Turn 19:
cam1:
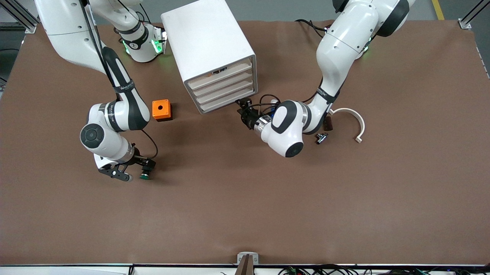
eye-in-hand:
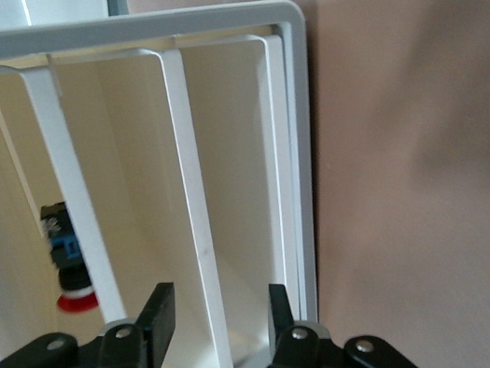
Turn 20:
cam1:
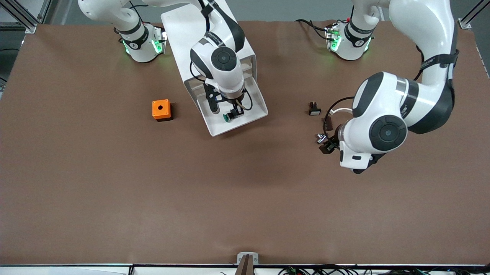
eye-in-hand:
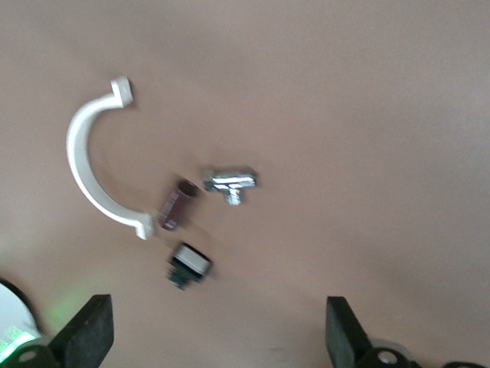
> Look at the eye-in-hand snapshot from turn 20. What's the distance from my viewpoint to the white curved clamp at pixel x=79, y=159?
I'd estimate 0.457 m.
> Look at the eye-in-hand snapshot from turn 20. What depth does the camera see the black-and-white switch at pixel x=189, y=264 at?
Around 0.459 m.
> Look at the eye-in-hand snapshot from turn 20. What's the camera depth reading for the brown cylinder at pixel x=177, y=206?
Estimated at 0.434 m.
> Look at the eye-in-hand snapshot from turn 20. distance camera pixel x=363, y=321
The camera is 0.458 m from pixel x=363, y=321.
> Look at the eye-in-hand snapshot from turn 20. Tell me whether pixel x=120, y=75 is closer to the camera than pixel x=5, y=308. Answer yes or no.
yes
